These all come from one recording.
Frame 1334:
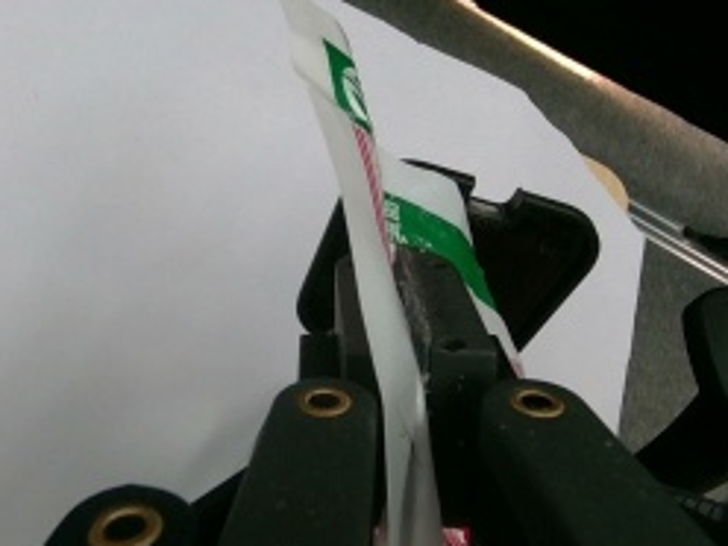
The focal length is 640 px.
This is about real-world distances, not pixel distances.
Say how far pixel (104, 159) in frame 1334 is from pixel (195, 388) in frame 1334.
128 mm
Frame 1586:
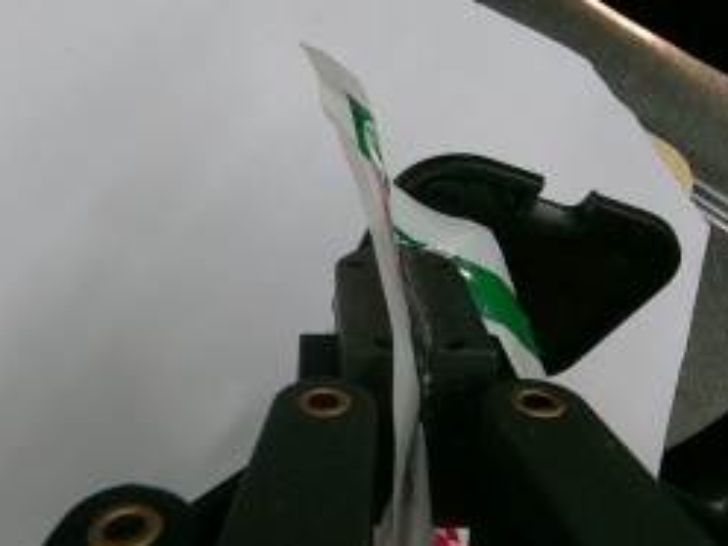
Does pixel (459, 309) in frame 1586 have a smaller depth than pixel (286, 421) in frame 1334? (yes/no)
no
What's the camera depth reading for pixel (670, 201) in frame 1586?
379 mm
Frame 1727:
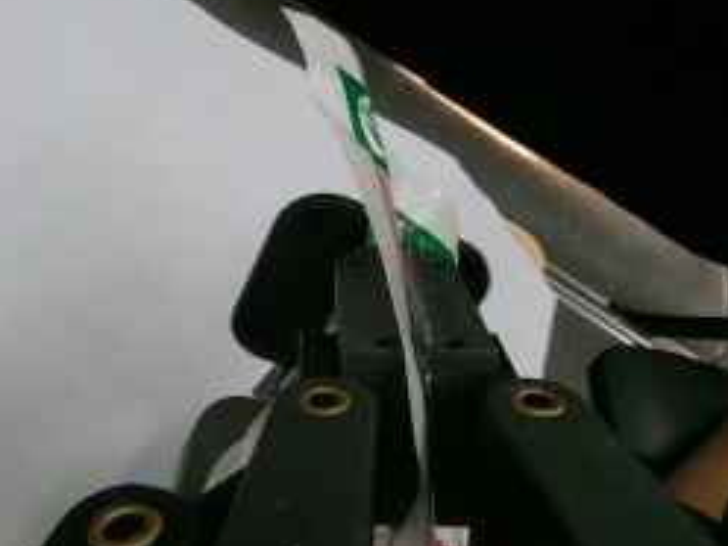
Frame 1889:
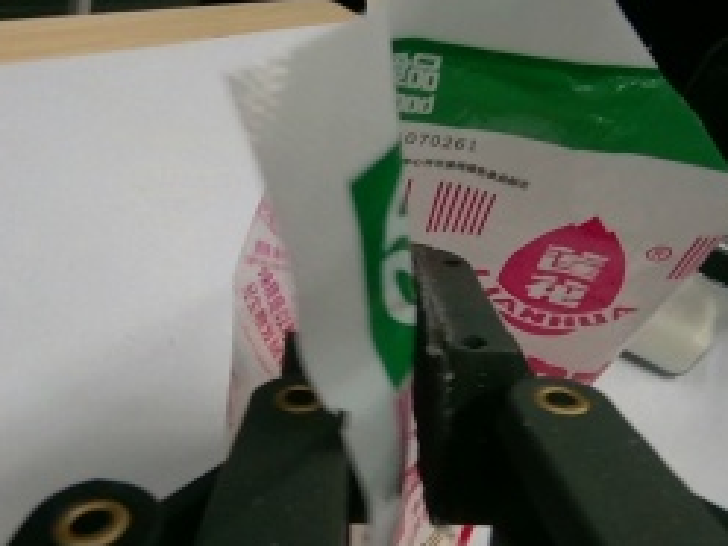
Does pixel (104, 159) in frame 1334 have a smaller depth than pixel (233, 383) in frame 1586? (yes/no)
no
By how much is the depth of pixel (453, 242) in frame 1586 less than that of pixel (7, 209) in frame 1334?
157 mm
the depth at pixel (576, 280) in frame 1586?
160 mm
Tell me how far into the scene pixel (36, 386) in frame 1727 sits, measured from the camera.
279 mm
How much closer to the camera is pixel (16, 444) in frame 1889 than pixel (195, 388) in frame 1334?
71 mm
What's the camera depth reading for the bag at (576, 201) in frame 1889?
128 mm
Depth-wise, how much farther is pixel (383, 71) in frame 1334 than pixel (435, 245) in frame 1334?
279 mm
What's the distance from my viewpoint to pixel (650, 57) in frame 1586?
1444 mm
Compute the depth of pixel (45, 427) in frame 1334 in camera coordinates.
252 mm
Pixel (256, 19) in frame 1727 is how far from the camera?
1497 mm
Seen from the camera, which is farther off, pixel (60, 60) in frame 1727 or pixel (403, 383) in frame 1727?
pixel (60, 60) in frame 1727
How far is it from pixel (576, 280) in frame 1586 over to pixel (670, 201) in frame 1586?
257 mm
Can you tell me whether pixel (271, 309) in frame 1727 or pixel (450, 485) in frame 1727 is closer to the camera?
pixel (450, 485) in frame 1727
